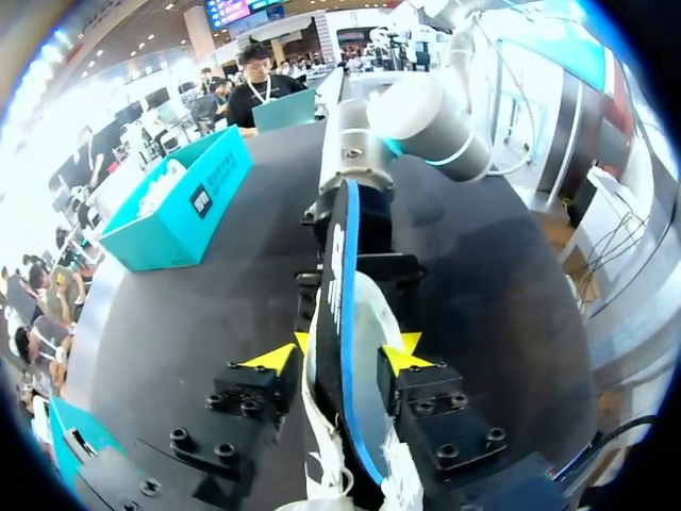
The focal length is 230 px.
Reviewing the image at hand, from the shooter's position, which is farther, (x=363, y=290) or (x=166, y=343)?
(x=166, y=343)

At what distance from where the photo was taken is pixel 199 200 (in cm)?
36.6

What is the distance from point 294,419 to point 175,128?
588.8 centimetres

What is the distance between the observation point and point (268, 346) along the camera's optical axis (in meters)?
0.26

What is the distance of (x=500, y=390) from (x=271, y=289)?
0.33 metres

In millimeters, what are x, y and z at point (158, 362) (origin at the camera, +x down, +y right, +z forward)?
(168, -298, 252)

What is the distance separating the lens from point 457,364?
0.21m

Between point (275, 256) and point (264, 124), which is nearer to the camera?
point (275, 256)

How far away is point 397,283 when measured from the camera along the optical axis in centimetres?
21.3

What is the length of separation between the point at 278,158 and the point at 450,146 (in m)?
0.49

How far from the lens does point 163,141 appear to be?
290.0 cm

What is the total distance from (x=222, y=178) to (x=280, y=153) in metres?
0.22

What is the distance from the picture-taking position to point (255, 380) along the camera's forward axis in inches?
2.89

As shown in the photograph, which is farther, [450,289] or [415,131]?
[450,289]

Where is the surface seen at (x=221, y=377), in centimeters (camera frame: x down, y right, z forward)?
(4.6, -4.6, 7.1)

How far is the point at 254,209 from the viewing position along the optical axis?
43.8cm

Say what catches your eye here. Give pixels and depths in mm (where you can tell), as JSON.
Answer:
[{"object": "insole", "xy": [347, 278]}, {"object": "white collar", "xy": [367, 310], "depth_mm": 153}]

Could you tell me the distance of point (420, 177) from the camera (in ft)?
1.37
